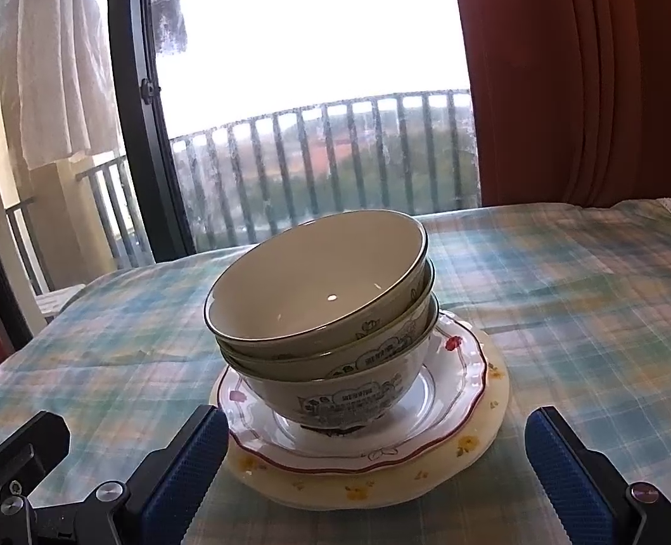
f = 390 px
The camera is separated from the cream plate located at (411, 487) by 16 centimeters.
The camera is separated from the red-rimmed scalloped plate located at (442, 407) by 21 centimeters.
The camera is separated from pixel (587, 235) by 50 centimeters.
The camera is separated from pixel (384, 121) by 76 centimeters.
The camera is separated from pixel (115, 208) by 239 centimeters.
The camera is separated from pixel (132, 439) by 28 centimeters.
